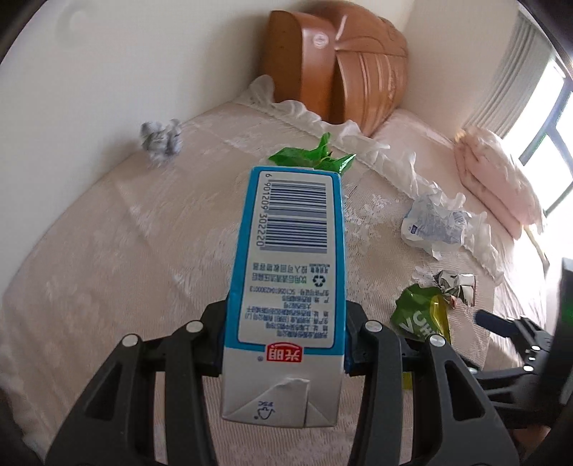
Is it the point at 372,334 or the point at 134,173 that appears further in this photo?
the point at 134,173

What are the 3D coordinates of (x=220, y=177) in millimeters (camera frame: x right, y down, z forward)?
(-75, -68, 252)

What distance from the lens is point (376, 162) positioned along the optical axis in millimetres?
303

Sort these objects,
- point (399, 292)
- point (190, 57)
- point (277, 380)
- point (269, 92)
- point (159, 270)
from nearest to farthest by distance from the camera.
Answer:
point (277, 380), point (159, 270), point (399, 292), point (190, 57), point (269, 92)

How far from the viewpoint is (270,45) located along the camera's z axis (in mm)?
288

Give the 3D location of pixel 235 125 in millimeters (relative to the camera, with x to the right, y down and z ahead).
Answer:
(-77, -173, 318)

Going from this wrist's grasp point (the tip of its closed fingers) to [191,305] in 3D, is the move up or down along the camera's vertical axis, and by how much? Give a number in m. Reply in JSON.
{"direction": "down", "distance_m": 0.027}

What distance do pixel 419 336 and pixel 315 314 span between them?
0.17 meters

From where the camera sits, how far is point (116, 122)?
0.687 feet

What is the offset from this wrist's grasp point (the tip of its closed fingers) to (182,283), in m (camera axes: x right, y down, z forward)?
(-0.090, 0.010, 0.049)

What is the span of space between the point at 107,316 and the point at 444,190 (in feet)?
4.05

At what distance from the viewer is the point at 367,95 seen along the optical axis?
20.94 inches

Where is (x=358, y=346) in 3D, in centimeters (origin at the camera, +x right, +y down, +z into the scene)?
(2.7, 4.1, 6.9)

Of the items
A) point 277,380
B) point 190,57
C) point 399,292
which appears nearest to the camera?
point 277,380

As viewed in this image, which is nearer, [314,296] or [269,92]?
[314,296]

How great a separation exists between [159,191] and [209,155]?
86 millimetres

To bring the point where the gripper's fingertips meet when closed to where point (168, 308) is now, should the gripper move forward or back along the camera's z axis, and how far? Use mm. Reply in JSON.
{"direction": "forward", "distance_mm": 35}

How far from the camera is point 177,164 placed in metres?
0.26

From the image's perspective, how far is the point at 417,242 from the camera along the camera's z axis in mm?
231

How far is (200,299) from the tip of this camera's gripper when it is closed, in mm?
87

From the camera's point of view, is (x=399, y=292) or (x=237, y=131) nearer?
(x=399, y=292)

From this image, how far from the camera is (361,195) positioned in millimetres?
267

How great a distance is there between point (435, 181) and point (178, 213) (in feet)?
3.65

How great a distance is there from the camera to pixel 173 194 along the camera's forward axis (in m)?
0.23

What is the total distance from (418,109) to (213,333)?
6.257 feet

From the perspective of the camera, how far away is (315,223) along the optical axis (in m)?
0.08

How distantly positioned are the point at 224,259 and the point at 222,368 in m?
0.14
